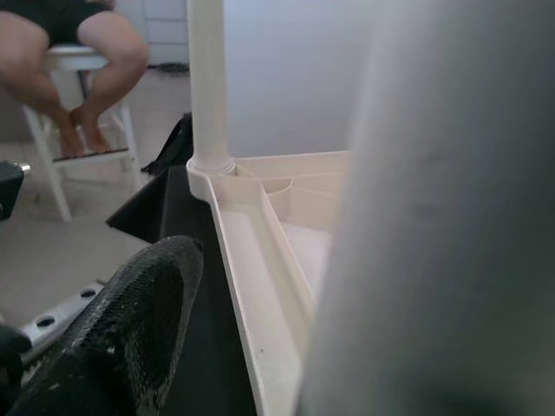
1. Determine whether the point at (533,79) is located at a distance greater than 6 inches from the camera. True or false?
False.
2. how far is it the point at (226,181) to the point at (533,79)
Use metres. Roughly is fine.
About 0.31 metres.
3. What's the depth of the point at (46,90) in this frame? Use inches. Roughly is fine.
About 42 inches.
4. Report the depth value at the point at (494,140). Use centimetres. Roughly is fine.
About 10 centimetres.
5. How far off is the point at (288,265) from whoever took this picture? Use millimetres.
About 279 millimetres.
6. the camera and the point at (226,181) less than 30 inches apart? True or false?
True.
